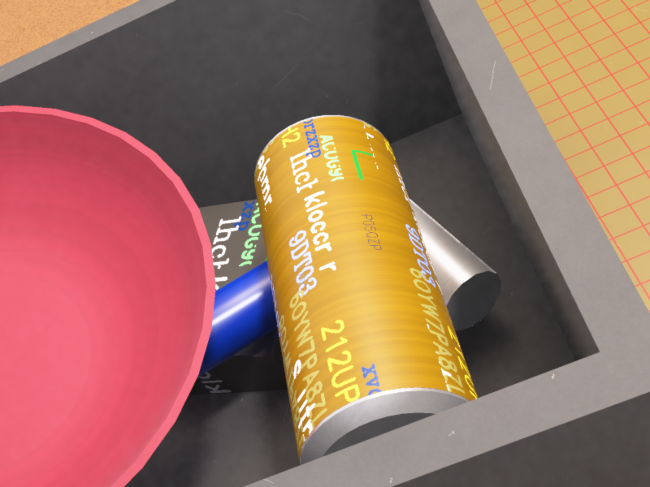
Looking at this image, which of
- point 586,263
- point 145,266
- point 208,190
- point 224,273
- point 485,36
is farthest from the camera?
point 208,190

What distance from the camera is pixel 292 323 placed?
28.1 centimetres

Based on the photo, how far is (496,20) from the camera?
19.61 inches

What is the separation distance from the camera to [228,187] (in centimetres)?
46.5

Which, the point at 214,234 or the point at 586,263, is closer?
the point at 586,263

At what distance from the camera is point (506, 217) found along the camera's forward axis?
405 millimetres

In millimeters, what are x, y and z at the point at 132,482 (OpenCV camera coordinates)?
(-80, 99, 391)

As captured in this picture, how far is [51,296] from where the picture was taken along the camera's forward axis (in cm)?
35.9

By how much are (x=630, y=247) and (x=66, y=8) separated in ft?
6.378

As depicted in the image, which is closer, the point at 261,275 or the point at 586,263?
the point at 586,263

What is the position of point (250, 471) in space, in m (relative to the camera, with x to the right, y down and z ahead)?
(-0.029, 0.090, 0.372)

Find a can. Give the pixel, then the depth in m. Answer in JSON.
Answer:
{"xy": [353, 288], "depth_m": 0.273}

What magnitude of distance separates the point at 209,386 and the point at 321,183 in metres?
0.130

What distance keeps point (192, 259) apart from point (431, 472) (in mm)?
142

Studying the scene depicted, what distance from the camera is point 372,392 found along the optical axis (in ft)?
0.806

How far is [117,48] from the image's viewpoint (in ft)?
1.318

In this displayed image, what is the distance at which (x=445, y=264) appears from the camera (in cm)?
34.6

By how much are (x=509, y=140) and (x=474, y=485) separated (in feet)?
0.326
